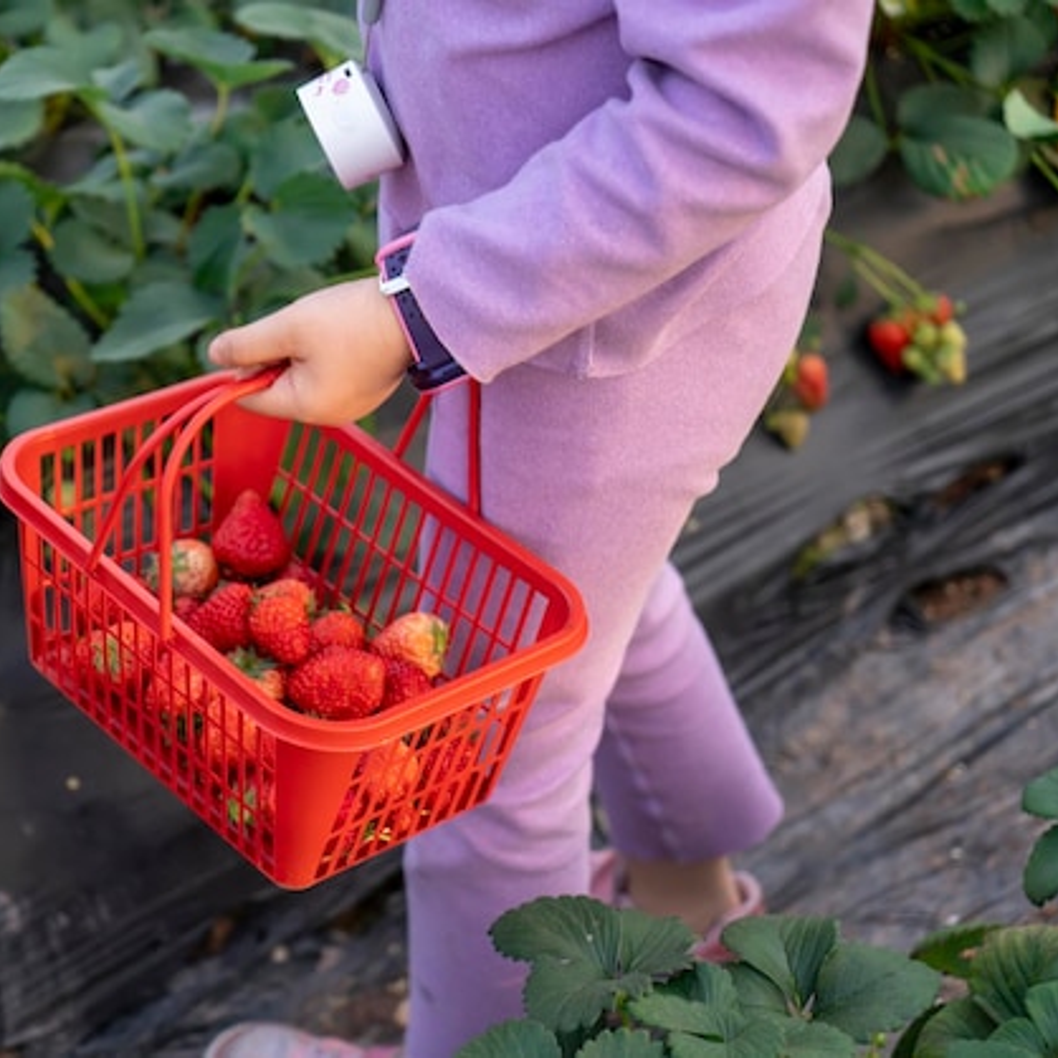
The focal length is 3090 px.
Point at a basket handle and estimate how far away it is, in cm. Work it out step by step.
Pixel: (193, 429)
Opposite edges: (107, 510), (477, 403)
Size in the image = sqrt((477 - 107)^2 + (510 - 403)^2) = 385 px
Physical size: about 14.7 cm
Depth = focal length * physical size / size in the image = 3090 * 14.7 / 385 = 118.0 cm
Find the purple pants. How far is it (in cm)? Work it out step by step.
Pixel: (626, 666)
Opposite edges: (451, 1054), (808, 241)
Size in the image = sqrt((808 - 451)^2 + (1054 - 241)^2) = 888 px
Physical size: about 38.9 cm
Depth = focal length * physical size / size in the image = 3090 * 38.9 / 888 = 135.4 cm
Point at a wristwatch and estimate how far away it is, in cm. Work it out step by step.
Pixel: (413, 322)
Opposite edges: (388, 244), (439, 388)
Size in the image = sqrt((439 - 388)^2 + (388 - 244)^2) = 153 px
Physical size: about 5.8 cm
Depth = focal length * physical size / size in the image = 3090 * 5.8 / 153 = 117.1 cm
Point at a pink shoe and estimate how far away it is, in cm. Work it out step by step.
Pixel: (704, 945)
Opposite edges: (593, 877), (765, 912)
Size in the image = sqrt((765 - 593)^2 + (912 - 877)^2) = 176 px
Physical size: about 9.1 cm
Depth = focal length * physical size / size in the image = 3090 * 9.1 / 176 = 159.8 cm
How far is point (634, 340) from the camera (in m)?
1.180
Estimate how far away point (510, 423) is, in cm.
125.0
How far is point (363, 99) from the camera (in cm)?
120.5
